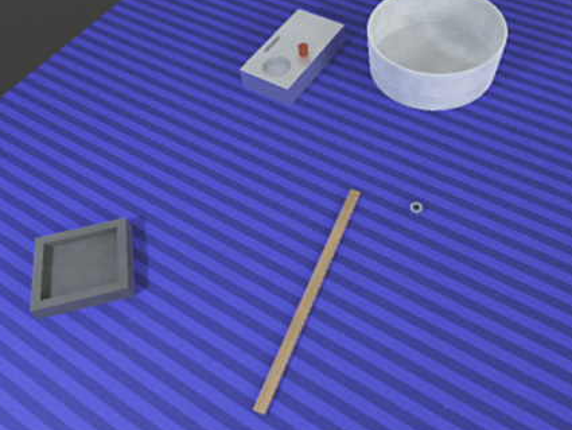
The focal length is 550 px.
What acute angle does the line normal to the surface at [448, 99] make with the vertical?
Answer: 86°
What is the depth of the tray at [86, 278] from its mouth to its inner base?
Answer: 0.8cm
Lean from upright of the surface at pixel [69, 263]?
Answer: 90°
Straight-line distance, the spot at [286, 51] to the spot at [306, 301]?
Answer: 26.9cm
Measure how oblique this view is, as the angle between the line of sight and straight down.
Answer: 34°
